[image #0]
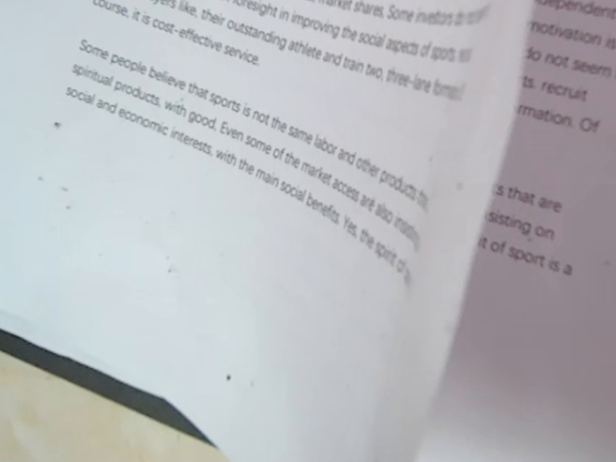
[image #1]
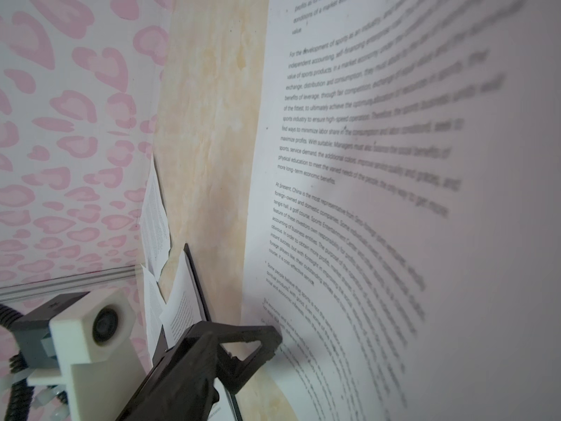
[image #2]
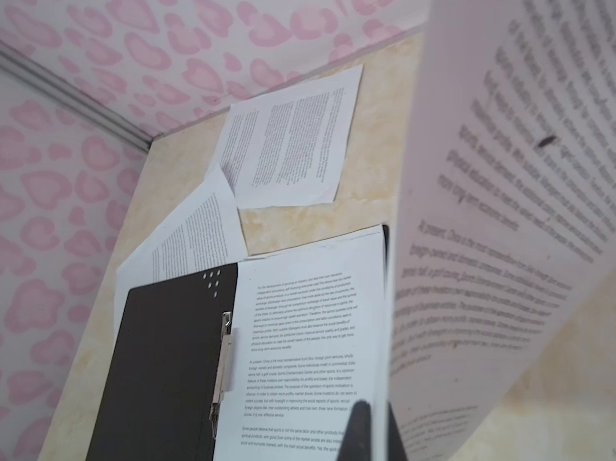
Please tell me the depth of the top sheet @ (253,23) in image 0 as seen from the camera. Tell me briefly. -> Depth: 167 mm.
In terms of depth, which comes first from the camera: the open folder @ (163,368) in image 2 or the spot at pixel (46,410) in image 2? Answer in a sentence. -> The open folder @ (163,368) in image 2 is nearer the lens.
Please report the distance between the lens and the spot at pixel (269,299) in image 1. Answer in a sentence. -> It's about 195 mm away.
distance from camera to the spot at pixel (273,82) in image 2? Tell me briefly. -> Somewhere near 628 mm.
